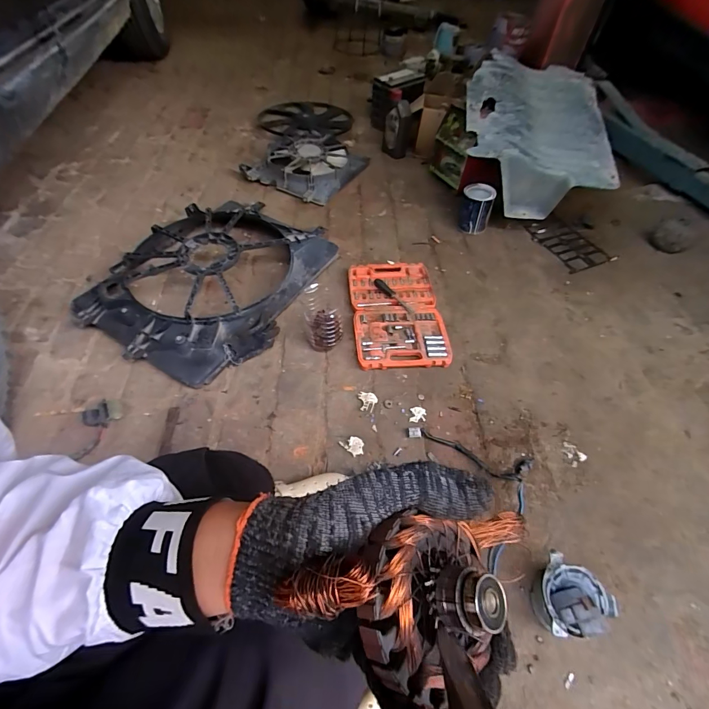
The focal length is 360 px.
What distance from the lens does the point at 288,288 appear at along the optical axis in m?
1.046

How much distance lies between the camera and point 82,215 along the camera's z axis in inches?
51.26

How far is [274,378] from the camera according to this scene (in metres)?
0.922

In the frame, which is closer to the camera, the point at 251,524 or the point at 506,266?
the point at 251,524

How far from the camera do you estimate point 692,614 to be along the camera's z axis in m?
0.651

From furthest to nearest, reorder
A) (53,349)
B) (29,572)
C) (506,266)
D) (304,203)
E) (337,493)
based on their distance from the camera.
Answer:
(304,203) > (506,266) > (53,349) > (29,572) > (337,493)

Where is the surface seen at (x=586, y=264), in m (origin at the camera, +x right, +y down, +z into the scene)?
(0.770, -0.298, 1.203)

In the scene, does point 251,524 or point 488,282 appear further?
point 488,282

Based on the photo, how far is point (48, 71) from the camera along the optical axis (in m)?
1.049

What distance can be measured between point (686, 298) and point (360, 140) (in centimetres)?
142.1

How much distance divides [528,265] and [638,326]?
362mm

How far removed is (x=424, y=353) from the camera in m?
0.950

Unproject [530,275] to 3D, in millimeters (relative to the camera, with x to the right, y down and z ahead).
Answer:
(575, -258, 1184)

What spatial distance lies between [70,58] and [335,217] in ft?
3.251

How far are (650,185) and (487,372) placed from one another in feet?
4.054

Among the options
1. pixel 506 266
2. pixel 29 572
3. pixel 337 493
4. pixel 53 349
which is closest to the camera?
pixel 337 493

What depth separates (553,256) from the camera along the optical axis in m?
1.230

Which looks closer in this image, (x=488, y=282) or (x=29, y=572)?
(x=29, y=572)

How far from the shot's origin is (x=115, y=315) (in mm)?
957

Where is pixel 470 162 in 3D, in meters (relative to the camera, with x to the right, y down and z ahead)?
(0.403, -0.667, 1.258)

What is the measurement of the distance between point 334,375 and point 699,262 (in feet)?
4.087

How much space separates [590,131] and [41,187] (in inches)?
79.11

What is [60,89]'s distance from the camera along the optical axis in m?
1.168
